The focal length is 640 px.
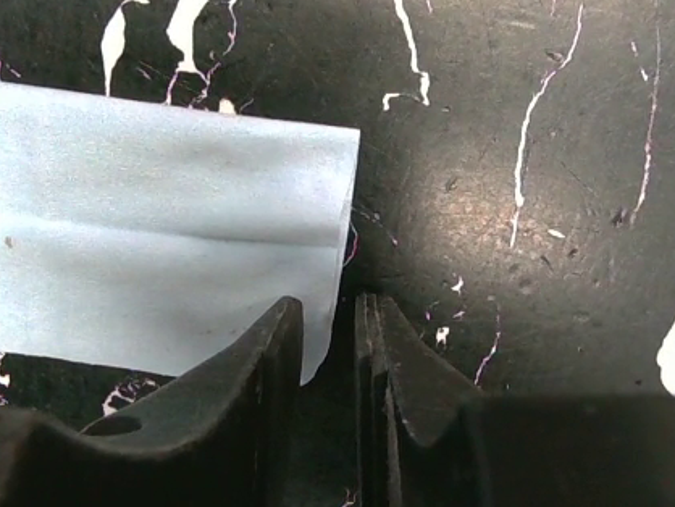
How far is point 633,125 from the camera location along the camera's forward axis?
0.14 meters

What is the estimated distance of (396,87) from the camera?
135 mm

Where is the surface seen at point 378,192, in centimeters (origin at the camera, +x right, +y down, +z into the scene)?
(0.9, -1.4, 14.4)

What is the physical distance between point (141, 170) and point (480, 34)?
79mm

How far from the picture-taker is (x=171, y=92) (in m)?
0.14

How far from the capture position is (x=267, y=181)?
0.14 meters

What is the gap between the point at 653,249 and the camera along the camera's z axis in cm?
14.7

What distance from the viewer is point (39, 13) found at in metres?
0.13

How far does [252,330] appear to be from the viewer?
120 millimetres

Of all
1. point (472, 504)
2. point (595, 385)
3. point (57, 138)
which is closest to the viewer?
point (472, 504)

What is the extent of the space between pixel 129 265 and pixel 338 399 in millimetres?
61

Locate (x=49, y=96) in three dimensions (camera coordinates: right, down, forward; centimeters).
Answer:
(-6.2, -3.4, 13.7)

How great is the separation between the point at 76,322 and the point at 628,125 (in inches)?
5.35

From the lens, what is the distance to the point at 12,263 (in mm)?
149

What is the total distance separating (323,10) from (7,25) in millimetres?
66

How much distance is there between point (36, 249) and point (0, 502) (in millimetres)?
127

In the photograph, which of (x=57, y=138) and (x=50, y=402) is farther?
(x=50, y=402)

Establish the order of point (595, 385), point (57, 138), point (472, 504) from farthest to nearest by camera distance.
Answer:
point (595, 385) → point (57, 138) → point (472, 504)

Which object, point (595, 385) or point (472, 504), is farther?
point (595, 385)

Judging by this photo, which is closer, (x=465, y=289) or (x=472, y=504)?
(x=472, y=504)

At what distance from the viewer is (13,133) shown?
0.14 m

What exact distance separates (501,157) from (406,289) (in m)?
0.04

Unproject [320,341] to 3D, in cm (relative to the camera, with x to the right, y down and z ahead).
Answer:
(-0.4, 2.1, 15.5)
